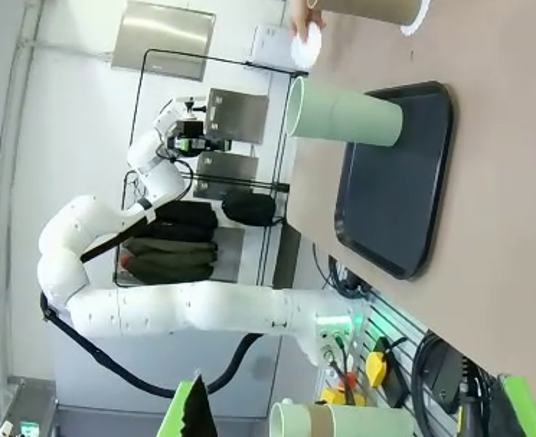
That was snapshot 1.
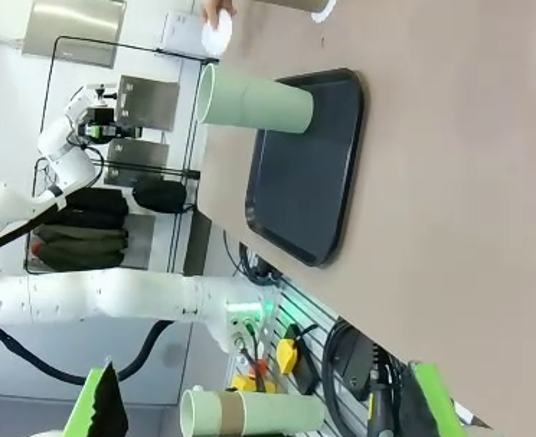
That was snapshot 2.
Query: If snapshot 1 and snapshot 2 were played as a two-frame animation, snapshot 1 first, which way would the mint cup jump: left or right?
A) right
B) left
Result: B)
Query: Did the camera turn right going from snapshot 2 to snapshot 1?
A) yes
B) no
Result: B)
